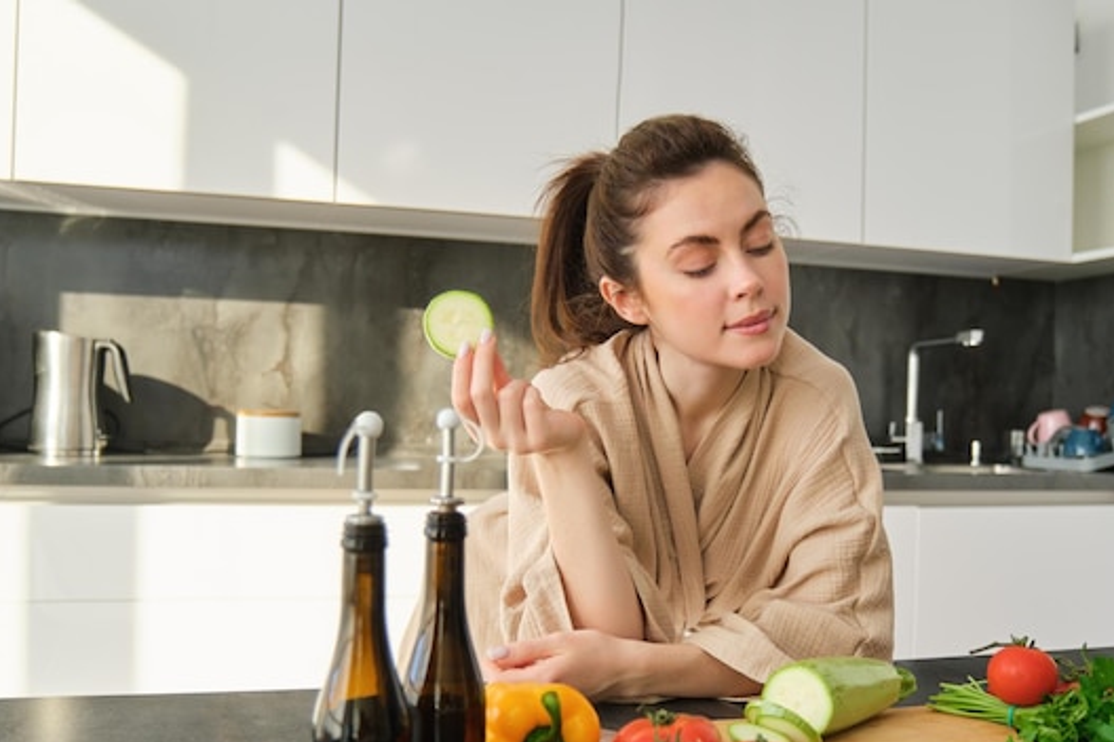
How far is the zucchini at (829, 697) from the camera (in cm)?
102.2
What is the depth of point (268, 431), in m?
2.889
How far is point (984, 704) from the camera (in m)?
1.106
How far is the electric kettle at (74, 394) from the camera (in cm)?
275.4
